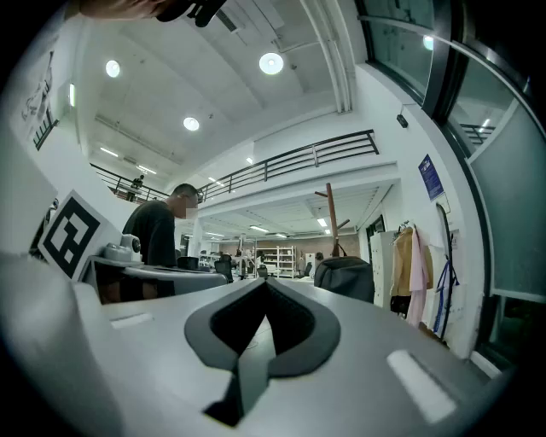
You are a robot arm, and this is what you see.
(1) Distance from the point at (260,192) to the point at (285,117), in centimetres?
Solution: roughly 256.3 centimetres
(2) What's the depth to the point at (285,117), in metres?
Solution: roughly 3.336 metres
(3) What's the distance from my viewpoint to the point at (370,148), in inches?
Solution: roughly 83.6 inches
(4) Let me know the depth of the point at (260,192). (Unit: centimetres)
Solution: roughly 295.9 centimetres
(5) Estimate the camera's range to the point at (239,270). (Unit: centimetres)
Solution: roughly 286.4 centimetres
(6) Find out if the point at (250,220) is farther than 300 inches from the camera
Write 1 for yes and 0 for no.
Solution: 0
